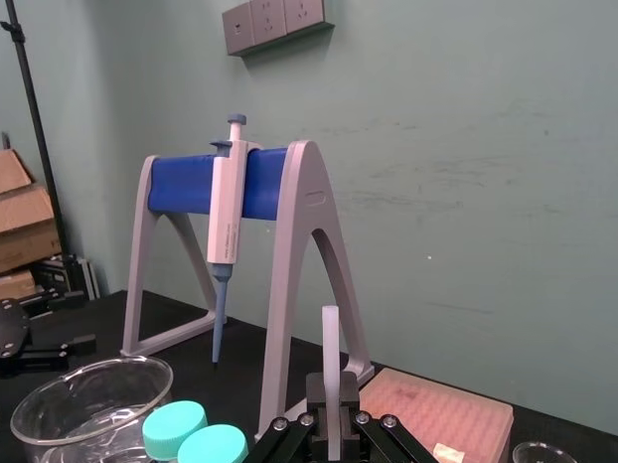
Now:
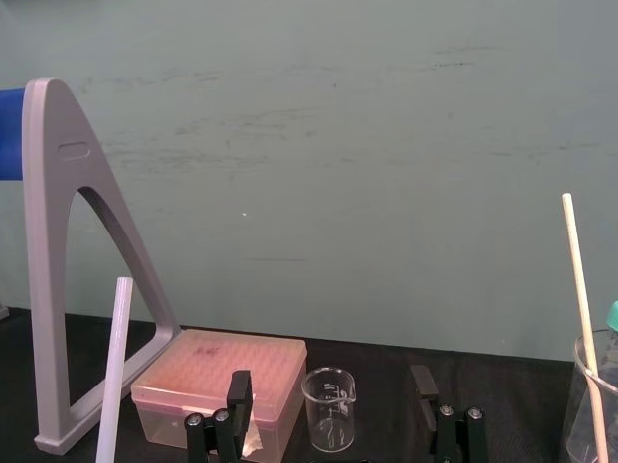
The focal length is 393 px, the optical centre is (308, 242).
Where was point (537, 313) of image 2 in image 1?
out of view
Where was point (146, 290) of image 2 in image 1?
[348, 323]
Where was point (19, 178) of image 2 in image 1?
[272, 219]
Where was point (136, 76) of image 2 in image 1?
[342, 125]
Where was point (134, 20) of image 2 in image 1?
[347, 78]
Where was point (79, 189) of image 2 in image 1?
[313, 230]
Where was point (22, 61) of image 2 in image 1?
[254, 116]
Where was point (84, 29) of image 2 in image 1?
[305, 88]
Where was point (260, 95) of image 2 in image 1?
[460, 143]
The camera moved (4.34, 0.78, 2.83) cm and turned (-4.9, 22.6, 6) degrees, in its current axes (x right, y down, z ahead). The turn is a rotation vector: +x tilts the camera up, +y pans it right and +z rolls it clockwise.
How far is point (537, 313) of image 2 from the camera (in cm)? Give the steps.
Match in image 1: out of view, so can't triangulate
Depth: about 63.3 cm
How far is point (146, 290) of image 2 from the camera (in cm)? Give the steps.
Match in image 1: (348, 323)
Lens distortion: small
Corrected for the turn = (348, 323) rotated by (4.9, -22.6, -6) degrees = (197, 294)
Parallax in x = 197 - 146 = 51 px
Pixels from centre = 197 - 308 = -111 px
Depth = (focal length * move right - pixels from centre * move ahead) / parallax = (393 * 4.34 - (-111) * 2.83) / 51 = (1705.62 - (-314.13)) / 51 = 2019.75 / 51 = 39.6 cm
